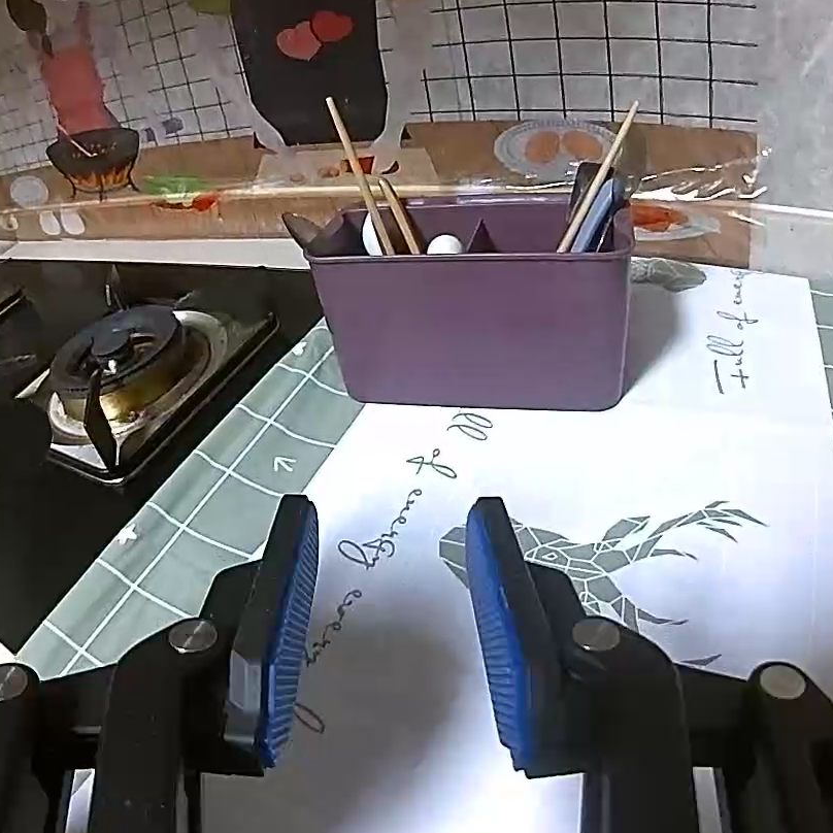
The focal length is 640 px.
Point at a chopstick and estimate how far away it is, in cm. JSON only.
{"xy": [600, 175], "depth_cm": 35.5}
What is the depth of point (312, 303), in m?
0.54
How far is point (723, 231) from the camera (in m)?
0.46
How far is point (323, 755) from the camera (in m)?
0.22
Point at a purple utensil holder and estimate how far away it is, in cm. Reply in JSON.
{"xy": [521, 325], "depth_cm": 35.0}
